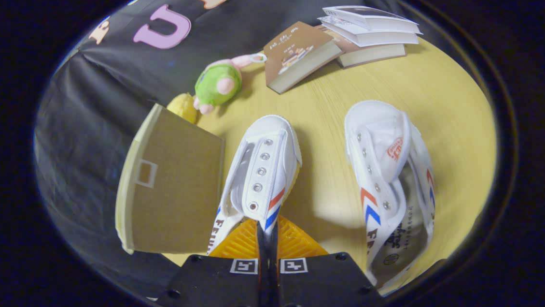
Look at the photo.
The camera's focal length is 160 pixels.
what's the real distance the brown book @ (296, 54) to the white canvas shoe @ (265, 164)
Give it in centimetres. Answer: 25.3
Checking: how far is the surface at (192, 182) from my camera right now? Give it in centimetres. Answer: 24.2
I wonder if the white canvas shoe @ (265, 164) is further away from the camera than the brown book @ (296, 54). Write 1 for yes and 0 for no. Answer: 0
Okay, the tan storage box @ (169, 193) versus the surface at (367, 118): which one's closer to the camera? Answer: surface at (367, 118)
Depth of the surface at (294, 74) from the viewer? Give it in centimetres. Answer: 25.7
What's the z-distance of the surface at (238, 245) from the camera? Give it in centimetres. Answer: 8.9
